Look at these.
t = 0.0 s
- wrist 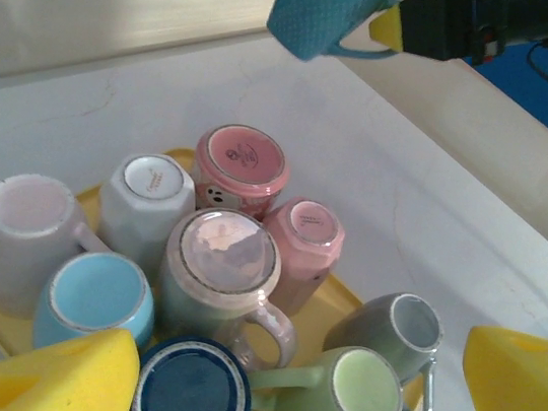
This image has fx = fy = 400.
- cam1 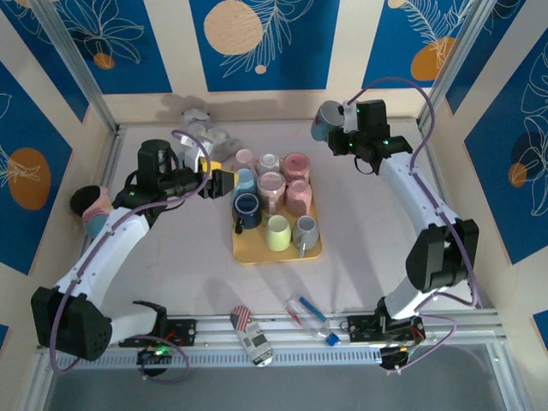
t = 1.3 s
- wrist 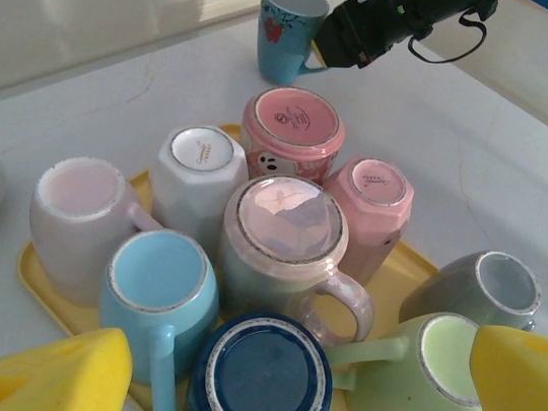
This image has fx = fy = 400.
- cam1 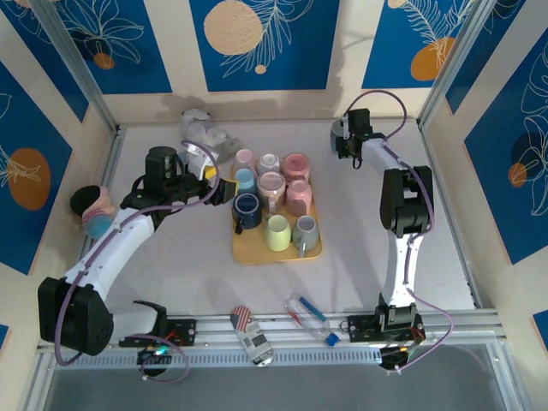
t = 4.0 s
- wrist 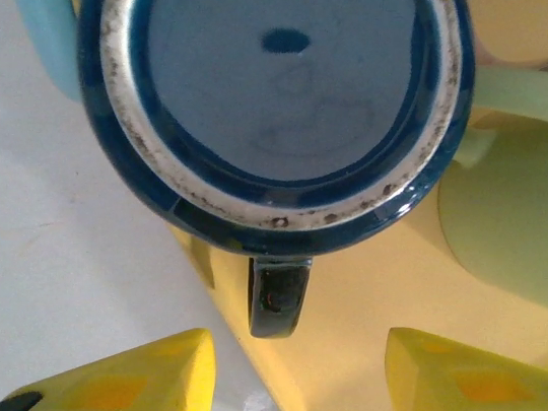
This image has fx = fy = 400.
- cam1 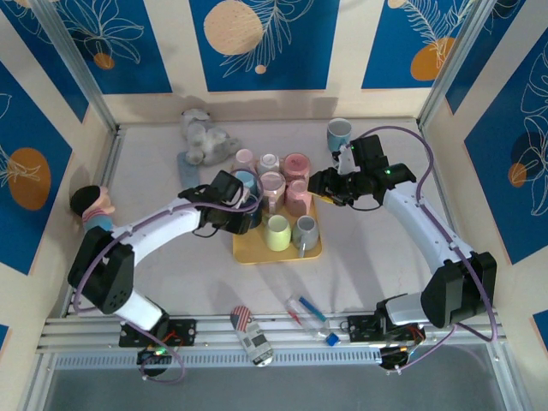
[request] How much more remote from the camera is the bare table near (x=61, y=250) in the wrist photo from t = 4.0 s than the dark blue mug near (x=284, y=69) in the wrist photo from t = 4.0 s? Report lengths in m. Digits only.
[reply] 0.083
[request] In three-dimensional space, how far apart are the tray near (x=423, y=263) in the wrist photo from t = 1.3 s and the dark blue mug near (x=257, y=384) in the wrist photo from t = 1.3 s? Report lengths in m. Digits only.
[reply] 0.236
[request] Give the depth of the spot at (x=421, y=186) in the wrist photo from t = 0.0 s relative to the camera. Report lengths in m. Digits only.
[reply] 0.628
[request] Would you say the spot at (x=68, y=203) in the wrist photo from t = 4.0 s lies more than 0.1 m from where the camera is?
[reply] yes
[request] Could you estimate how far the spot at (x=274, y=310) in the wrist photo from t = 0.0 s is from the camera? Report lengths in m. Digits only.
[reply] 0.297
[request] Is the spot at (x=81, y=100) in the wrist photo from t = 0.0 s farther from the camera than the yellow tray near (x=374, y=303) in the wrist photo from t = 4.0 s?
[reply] yes
